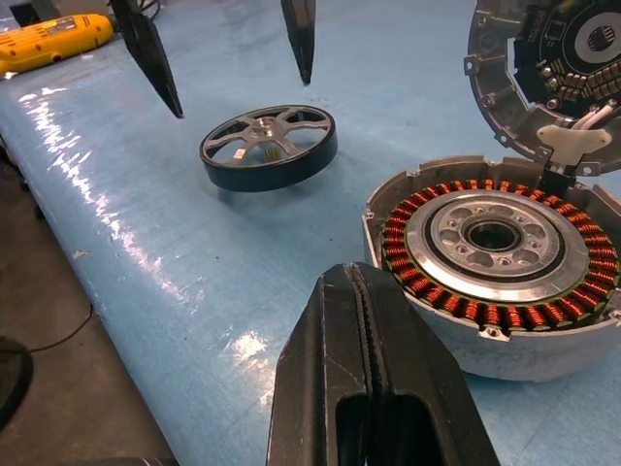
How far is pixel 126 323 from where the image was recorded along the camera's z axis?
0.182 metres

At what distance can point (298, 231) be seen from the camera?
0.684 feet

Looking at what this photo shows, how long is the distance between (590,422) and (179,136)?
316mm

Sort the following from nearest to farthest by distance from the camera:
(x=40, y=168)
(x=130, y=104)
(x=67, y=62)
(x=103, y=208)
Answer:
(x=103, y=208), (x=40, y=168), (x=130, y=104), (x=67, y=62)

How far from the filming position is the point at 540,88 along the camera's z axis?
0.500ft

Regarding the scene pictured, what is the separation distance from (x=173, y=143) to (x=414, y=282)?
0.820ft

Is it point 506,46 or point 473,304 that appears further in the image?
point 506,46

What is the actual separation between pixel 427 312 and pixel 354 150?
165mm

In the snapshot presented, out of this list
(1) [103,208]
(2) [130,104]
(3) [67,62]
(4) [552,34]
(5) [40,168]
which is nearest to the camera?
(4) [552,34]

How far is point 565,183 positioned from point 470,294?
7.0 cm

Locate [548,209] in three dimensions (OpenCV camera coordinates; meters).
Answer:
(0.095, -0.009, 0.148)

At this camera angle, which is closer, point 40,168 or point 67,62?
point 40,168

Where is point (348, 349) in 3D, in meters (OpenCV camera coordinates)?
(0.008, 0.020, 0.066)

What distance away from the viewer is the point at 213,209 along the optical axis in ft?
0.777

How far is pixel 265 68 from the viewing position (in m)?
0.419

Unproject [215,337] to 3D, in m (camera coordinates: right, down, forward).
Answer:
(-0.039, 0.045, 0.166)

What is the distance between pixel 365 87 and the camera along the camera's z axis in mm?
339

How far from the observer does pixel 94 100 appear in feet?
1.408

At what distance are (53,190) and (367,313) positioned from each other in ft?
0.986

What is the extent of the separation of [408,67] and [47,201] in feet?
1.072

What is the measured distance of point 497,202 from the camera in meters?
0.155

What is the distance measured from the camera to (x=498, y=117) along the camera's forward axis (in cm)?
16.7

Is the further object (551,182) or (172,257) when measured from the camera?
(172,257)
